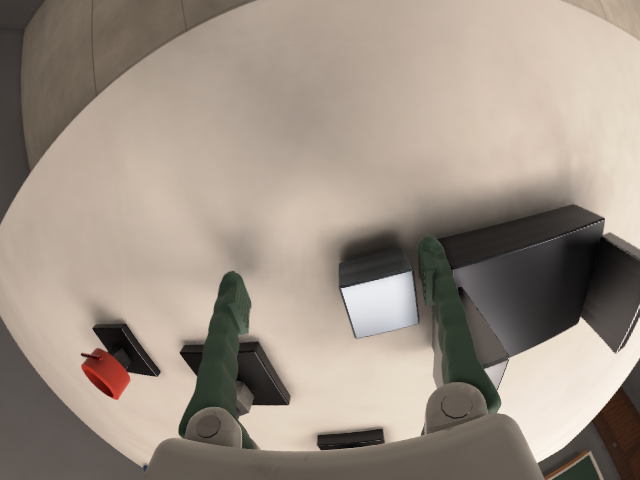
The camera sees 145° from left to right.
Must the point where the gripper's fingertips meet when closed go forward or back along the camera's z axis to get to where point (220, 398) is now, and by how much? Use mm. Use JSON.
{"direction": "back", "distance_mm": 96}

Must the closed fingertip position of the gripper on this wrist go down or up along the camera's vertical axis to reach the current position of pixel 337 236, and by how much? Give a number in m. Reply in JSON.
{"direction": "up", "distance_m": 0.027}

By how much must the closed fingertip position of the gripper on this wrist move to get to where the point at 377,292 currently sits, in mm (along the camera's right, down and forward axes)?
(30, 10, -15)

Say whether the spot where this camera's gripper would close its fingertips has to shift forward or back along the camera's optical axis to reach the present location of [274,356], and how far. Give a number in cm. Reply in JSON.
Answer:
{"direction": "forward", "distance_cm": 6.3}

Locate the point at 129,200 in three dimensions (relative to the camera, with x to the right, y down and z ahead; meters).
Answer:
(-0.173, -0.036, 0.183)

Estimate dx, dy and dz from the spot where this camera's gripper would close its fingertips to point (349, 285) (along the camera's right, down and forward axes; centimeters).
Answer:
(1.1, 0.5, -1.6)

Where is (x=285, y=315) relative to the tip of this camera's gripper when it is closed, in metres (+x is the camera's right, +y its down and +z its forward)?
(-0.038, 0.042, 0.040)

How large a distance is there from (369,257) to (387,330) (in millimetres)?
56

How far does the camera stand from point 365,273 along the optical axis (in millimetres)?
165

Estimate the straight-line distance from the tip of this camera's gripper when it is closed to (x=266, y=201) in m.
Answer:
0.069

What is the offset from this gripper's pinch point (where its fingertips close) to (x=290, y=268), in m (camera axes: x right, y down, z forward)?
(-0.030, -0.002, 0.022)

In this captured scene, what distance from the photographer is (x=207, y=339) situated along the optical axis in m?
0.111

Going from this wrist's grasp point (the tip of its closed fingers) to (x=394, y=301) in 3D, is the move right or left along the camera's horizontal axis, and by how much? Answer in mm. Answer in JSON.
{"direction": "right", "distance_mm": 43}

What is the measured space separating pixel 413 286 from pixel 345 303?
0.047 m

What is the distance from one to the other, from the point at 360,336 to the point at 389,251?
66 mm

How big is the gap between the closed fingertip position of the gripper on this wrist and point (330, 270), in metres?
0.020

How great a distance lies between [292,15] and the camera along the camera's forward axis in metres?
0.125

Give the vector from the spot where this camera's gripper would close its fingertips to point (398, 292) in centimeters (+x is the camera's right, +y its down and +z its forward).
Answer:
(4.4, 1.0, -1.6)

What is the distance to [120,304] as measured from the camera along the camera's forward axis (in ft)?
0.765

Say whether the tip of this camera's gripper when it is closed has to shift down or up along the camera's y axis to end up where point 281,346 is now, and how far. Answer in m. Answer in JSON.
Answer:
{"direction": "down", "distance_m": 0.080}
